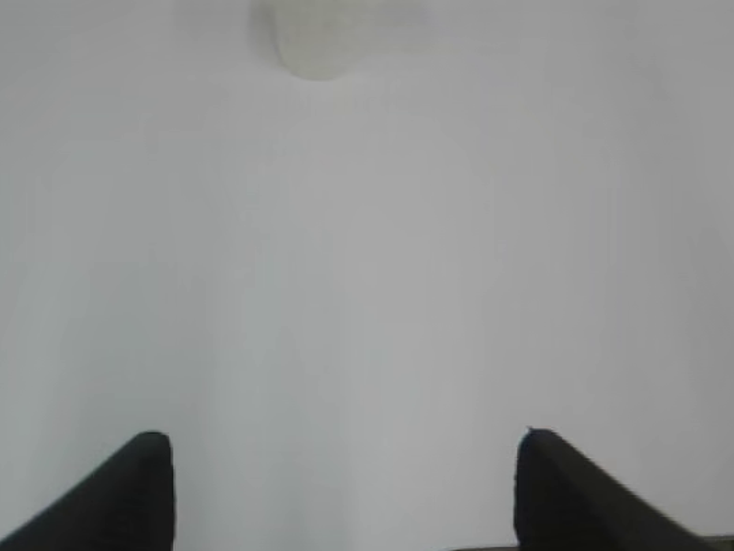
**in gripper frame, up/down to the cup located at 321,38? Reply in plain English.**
Just 0.077 m up.

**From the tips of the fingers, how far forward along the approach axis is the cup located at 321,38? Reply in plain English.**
Approximately 0.351 m.

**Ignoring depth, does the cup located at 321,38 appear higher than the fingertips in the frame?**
Yes.

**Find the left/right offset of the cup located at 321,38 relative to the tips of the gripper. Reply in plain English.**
My estimate is 0.012 m left.

